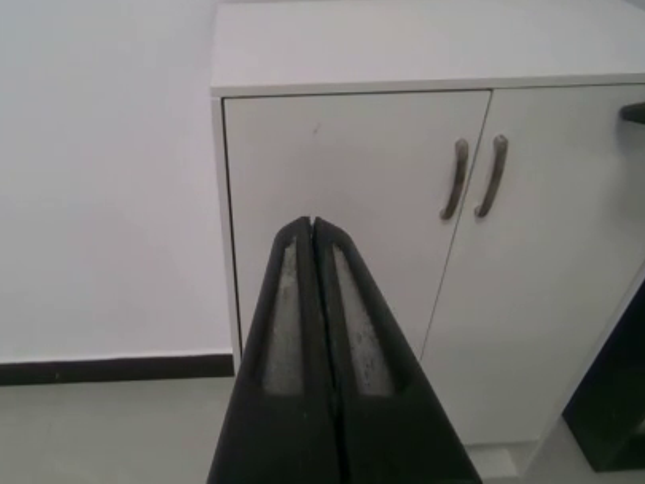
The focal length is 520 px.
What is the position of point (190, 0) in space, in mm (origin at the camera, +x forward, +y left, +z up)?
(661, 168, 306)

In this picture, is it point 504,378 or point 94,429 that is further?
point 94,429

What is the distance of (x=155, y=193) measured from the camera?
819 millimetres

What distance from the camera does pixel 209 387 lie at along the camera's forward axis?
42.59 inches

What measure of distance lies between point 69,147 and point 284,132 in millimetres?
437

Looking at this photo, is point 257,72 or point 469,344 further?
point 469,344

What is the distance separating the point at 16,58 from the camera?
0.67 metres

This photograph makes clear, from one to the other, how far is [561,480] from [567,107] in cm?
78.9

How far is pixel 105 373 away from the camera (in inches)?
41.45

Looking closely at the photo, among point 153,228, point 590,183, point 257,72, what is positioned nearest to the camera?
point 257,72

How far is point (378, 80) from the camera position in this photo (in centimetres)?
46.9

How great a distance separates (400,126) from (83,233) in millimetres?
590

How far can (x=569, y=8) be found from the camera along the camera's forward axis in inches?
26.62

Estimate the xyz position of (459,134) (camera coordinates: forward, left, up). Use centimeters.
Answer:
(51.6, -12.7, 10.1)

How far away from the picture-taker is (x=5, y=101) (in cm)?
69.6

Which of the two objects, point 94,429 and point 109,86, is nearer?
point 109,86

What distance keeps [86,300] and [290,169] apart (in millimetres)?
617

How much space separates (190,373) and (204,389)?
0.152ft

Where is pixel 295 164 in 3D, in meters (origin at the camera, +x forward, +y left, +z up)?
(0.505, 0.027, 0.073)

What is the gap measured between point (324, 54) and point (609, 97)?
0.874 ft

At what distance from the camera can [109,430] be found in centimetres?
99.5

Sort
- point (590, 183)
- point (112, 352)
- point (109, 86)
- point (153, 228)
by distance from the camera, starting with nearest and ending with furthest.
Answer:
point (590, 183) → point (109, 86) → point (153, 228) → point (112, 352)

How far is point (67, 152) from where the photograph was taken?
756mm
